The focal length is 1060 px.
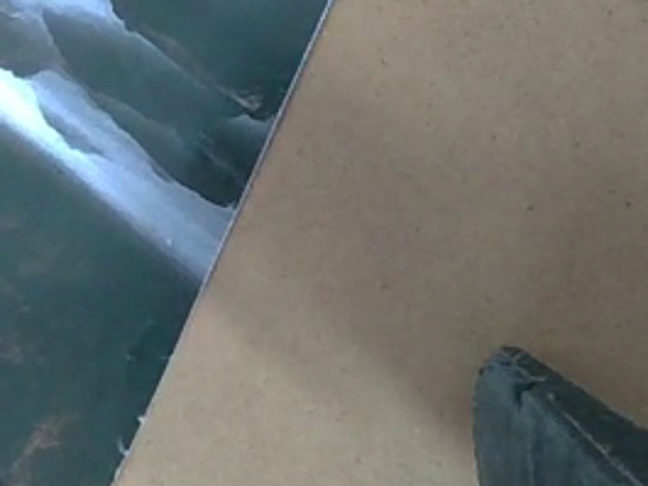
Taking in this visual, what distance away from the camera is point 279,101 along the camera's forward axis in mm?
160

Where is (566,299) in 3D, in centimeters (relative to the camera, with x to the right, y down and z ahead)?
(3.3, 0.8, 14.7)

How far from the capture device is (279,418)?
0.177 m

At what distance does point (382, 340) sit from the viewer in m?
0.163

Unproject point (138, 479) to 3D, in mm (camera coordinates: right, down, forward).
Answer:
(-35, 45, 198)

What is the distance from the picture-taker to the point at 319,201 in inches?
6.38

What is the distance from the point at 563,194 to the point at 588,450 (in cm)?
4.9

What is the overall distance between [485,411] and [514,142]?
0.119 ft

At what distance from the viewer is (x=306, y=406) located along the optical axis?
0.570ft

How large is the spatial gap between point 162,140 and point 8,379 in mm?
67

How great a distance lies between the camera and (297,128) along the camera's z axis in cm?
16.0

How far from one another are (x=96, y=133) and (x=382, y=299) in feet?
0.191

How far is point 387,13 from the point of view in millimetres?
148

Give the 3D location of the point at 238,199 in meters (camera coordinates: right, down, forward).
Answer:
(-0.014, -0.007, 0.169)

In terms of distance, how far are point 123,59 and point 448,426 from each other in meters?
0.078

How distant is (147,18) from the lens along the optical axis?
168 mm

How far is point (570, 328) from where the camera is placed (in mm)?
147

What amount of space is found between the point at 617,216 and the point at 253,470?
0.079 metres
